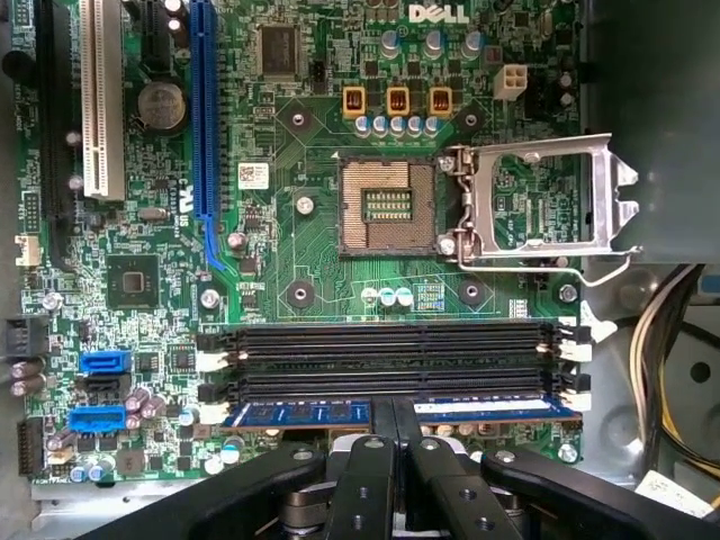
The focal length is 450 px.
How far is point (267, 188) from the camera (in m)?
0.193
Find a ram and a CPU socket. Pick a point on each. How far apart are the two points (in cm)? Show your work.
Ram: at (294, 413), depth: about 17.9 cm
CPU socket: at (388, 205), depth: about 19.4 cm
Difference in the image plane: about 9.5 cm
Depth difference = 19.4 - 17.9 = 1.5 cm
Distance = sqrt(difference in the image plane^2 + depth difference^2) = sqrt(9.5^2 + 1.5^2) = 9.6 cm
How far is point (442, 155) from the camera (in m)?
0.194
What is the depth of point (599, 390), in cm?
21.1
